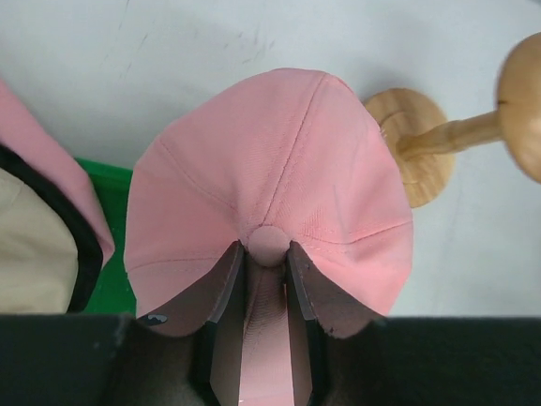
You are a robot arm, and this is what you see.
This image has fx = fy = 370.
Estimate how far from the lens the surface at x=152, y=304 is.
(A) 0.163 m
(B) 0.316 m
A
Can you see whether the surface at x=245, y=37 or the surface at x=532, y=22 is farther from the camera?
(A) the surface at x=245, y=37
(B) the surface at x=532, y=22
B
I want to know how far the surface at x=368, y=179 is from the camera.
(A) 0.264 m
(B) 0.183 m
B
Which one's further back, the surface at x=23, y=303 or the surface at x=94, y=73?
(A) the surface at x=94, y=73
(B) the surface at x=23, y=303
A
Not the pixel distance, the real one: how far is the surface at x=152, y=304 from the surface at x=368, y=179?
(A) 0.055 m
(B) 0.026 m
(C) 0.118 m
C
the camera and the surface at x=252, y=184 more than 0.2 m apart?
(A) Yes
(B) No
B
